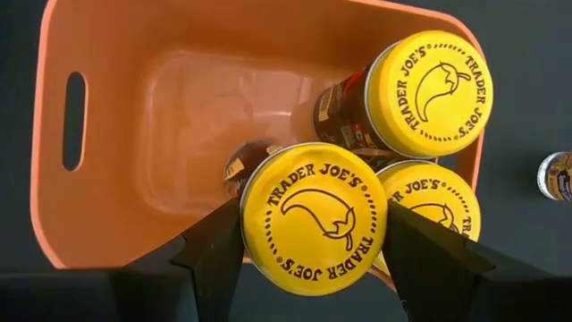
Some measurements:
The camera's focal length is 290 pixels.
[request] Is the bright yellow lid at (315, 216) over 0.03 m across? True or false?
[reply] true
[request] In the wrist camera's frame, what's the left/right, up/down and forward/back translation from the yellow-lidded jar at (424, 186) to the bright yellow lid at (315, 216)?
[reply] 0.04 m to the left; 0.01 m down; 0.02 m back
